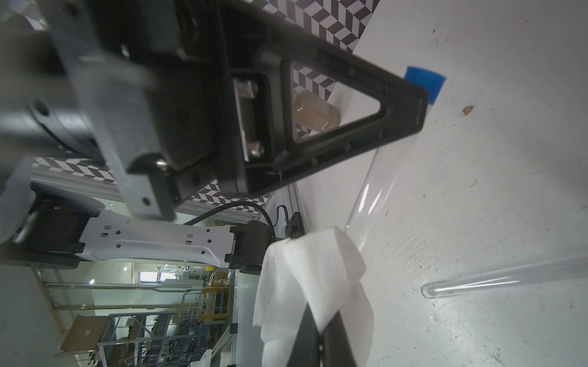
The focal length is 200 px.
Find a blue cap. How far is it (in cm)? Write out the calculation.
Pixel: (427, 79)
Edges: (405, 75), (439, 91)
Apparent span = √((439 − 405)² + (91 − 75)²) = 38 px
True span ≈ 1.5 cm
Distance from the camera = focal length × true span / apparent span = 200 × 1.5 / 38 = 7.9 cm
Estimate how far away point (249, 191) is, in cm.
8.5
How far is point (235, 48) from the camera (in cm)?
6.7
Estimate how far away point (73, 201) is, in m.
0.289
